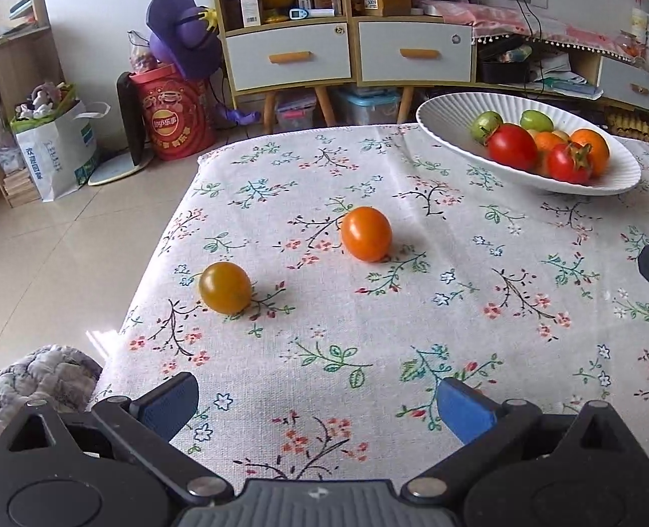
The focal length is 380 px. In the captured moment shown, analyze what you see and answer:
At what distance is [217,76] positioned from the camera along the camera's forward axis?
113.9 centimetres

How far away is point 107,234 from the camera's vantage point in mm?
882

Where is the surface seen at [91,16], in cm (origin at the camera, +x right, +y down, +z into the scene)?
(-85.5, -94.9, 96.3)

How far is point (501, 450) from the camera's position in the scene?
0.07m

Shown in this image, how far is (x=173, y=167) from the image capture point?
1.12m

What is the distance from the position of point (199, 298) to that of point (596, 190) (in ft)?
0.83

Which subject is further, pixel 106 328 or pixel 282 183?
pixel 106 328

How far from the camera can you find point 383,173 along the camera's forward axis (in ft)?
0.95

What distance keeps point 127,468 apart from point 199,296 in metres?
0.16

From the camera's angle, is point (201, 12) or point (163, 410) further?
point (201, 12)

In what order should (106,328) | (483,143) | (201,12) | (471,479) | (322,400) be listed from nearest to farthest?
(471,479) < (322,400) < (483,143) < (106,328) < (201,12)

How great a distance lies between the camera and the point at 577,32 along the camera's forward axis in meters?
0.88

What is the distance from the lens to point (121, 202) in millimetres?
997

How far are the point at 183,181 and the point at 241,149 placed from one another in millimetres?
761

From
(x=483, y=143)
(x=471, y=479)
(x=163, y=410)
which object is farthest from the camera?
(x=483, y=143)

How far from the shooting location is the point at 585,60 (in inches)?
37.03

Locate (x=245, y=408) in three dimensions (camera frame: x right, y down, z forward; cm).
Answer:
(-3.4, 6.2, 15.0)

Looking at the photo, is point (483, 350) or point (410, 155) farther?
point (410, 155)

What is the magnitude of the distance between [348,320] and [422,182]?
136 mm

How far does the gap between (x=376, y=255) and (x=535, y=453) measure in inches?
5.69

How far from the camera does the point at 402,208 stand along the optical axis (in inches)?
9.97

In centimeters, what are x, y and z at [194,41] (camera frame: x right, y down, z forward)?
(-38.6, -68.0, 94.1)
